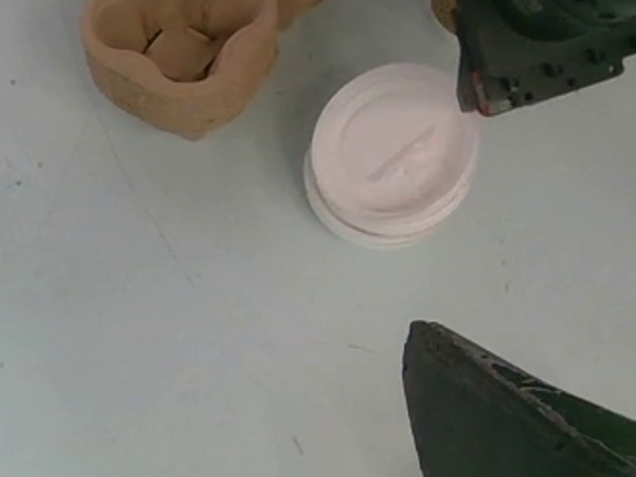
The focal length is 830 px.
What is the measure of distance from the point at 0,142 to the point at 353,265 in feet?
0.80

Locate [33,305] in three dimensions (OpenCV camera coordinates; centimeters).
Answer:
(-17.0, 4.0, 47.2)

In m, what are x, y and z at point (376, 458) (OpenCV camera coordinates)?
(0.029, 0.119, 0.454)

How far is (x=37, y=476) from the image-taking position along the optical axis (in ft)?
1.40

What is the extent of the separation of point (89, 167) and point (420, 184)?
8.18 inches

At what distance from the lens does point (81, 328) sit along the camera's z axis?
0.47 m

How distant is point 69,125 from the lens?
20.97 inches

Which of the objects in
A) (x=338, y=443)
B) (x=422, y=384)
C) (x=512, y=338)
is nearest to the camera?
(x=422, y=384)

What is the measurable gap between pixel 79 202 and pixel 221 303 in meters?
0.11

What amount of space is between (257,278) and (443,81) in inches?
6.36

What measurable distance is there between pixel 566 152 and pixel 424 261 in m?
0.12

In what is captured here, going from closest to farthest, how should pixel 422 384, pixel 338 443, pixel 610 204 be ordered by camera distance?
pixel 422 384 < pixel 338 443 < pixel 610 204

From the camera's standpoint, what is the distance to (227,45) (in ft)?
1.57

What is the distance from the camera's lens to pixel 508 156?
0.55m

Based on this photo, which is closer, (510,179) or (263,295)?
(263,295)

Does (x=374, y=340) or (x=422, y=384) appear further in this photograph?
(x=374, y=340)

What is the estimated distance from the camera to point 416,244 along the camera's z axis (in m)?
0.52

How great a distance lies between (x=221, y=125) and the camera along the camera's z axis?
497 mm

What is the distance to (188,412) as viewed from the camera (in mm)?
453

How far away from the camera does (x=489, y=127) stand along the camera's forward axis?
1.844ft

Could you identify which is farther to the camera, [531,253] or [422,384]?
[531,253]

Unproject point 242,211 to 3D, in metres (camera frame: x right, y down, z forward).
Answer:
(-0.049, -0.017, 0.515)

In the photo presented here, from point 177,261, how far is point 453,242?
0.548 feet
